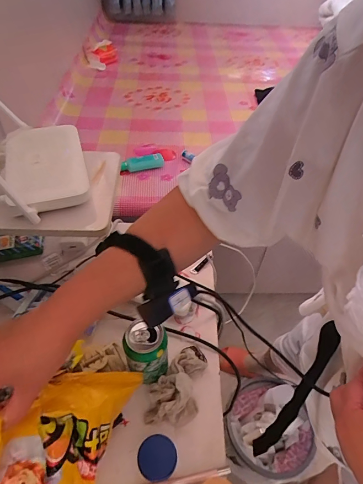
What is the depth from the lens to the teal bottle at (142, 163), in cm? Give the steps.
Edge pixels: (120, 167), (164, 159)
True size parallel to the image plane ~ 14.5 cm
Apparent size = sqrt((164 - 120)**2 + (167 - 159)**2) = 45 px
Focal length ~ 320 px
Distance = focal length * true size / apparent size = 320 * 14.5 / 45 = 103.1 cm
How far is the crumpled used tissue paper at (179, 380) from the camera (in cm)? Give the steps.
Edge pixels: (191, 345), (174, 425)
True size parallel to the image plane ~ 12.7 cm
Apparent size = sqrt((191 - 174)**2 + (425 - 345)**2) = 82 px
Distance = focal length * true size / apparent size = 320 * 12.7 / 82 = 49.6 cm
